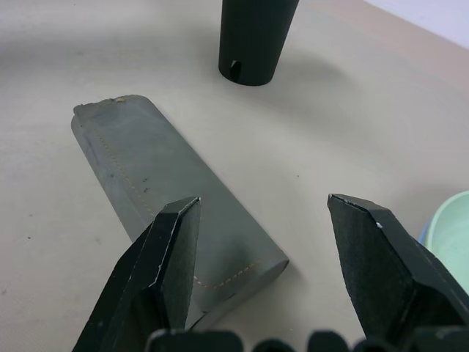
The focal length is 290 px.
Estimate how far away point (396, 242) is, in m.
0.067
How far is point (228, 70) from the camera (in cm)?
27.6
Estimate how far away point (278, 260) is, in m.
0.128
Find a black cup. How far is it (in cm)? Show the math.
Position in the image: (254, 25)
Edges: (221, 39), (283, 43)
Size in pixels = sqrt((283 - 221)^2 + (43 - 39)^2) = 62 px
True size: about 5.6 cm
Distance from the camera = focal length * true size / size in pixels = 290 * 5.6 / 62 = 26.2 cm
